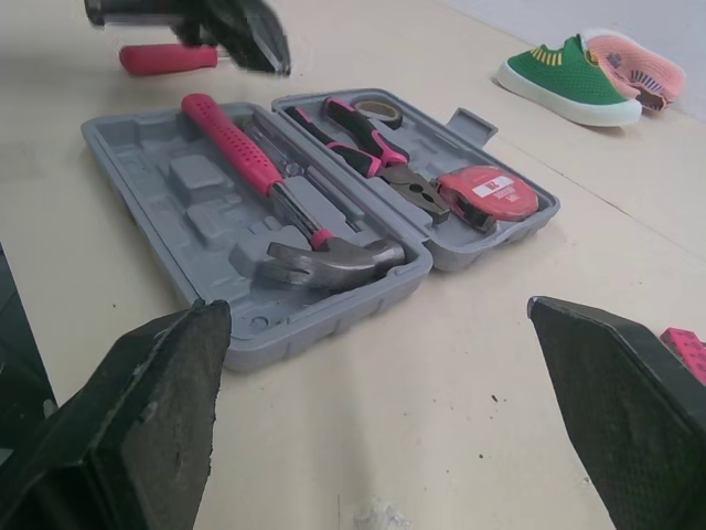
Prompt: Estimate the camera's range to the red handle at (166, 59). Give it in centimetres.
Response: 36.4

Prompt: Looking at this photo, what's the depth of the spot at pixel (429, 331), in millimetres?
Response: 212

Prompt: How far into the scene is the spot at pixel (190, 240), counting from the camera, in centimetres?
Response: 21.0

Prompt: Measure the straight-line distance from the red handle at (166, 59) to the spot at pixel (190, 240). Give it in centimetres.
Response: 23.8

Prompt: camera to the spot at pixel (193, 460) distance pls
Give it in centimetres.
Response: 7.2

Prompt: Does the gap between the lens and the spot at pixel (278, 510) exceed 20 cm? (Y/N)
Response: N

